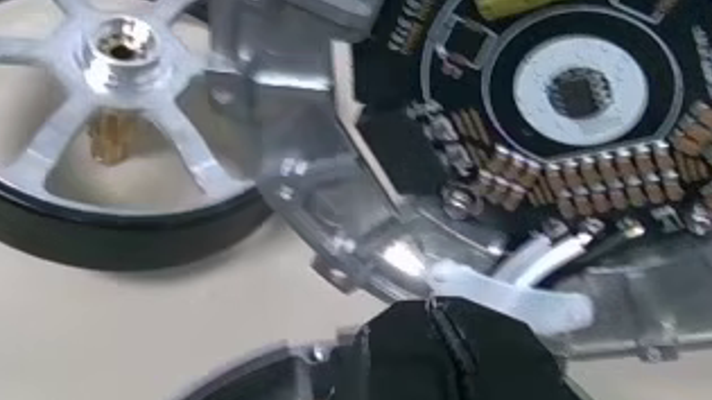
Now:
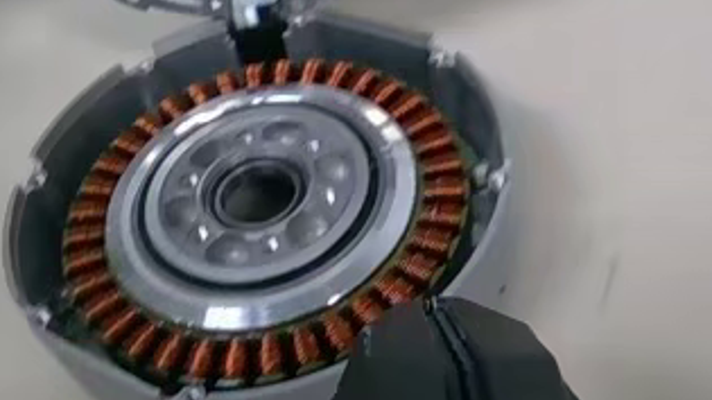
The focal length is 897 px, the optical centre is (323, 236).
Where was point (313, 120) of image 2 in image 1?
out of view
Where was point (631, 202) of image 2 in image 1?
out of view
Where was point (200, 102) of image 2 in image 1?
out of view
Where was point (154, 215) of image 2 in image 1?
out of view
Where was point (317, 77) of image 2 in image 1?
out of view
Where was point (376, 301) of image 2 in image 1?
out of view
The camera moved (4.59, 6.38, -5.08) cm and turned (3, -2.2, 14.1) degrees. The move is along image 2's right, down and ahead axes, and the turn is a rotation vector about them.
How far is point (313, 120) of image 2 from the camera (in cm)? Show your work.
Match in image 1: out of view, so can't triangulate
Estimated depth ~ 17.3 cm
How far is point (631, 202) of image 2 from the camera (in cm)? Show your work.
Match in image 1: out of view, so can't triangulate
Estimated depth ~ 17.8 cm
